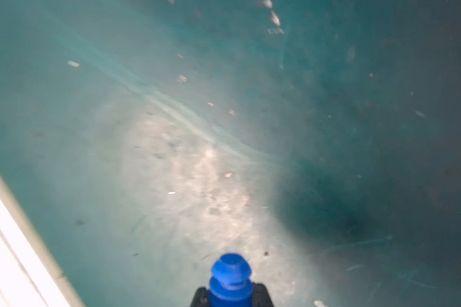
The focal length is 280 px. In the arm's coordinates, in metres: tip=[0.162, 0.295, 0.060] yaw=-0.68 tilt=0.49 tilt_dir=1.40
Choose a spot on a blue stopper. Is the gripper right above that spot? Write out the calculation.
Blue stopper: at (230, 284)
Spot straight below the gripper: (225, 305)
Error right in the picture ~ 0.004 m
Error up in the picture ~ 0.012 m
Picture right, in the arm's axes = (cos(yaw), sin(yaw)) = (cos(-0.68), sin(-0.68)) = (0.778, -0.629)
Picture up, in the arm's axes = (-sin(yaw), cos(yaw)) = (0.629, 0.778)
Move = error right * picture right + error up * picture up = 0.004 * (0.778, -0.629) + 0.012 * (0.629, 0.778) = (0.011, 0.007) m
Goal = tip + move = (0.162, 0.295) + (0.011, 0.007) = (0.173, 0.302) m
Distance to move = sqrt(0.011**2 + 0.007**2) = 0.013 m
Lined up (within 0.02 m)? 0.013 < 0.02, so yes
